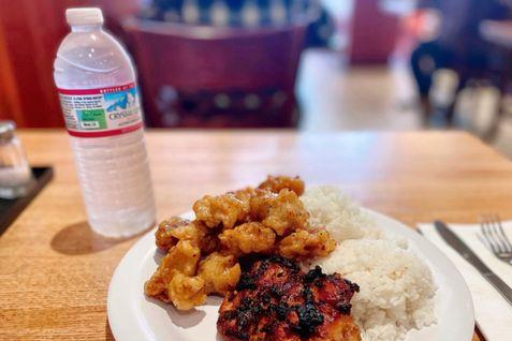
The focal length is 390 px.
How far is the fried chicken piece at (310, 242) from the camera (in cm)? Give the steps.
Edge pixels: (277, 246), (336, 243)
Physical size ≈ 4.8 cm
Apparent size = √((336 - 277)² + (246 - 243)²) = 59 px
Depth = focal length × physical size / apparent size = 390 × 4.8 / 59 = 31.7 cm
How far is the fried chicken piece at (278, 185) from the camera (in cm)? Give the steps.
Edge pixels: (258, 185), (304, 190)
Physical size ≈ 4.6 cm
Apparent size = √((304 - 258)² + (190 - 185)²) = 46 px
Depth = focal length × physical size / apparent size = 390 × 4.6 / 46 = 39.0 cm
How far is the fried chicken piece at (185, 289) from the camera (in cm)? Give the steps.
Edge pixels: (168, 293), (207, 293)
Physical size ≈ 2.9 cm
Apparent size = 207 - 168 = 39 px
Depth = focal length × physical size / apparent size = 390 × 2.9 / 39 = 29.0 cm
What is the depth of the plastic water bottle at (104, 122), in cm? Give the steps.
Edge pixels: (77, 7), (132, 236)
Physical size ≈ 23.3 cm
Apparent size = √((132 - 77)² + (236 - 7)²) = 236 px
Depth = focal length × physical size / apparent size = 390 × 23.3 / 236 = 38.5 cm
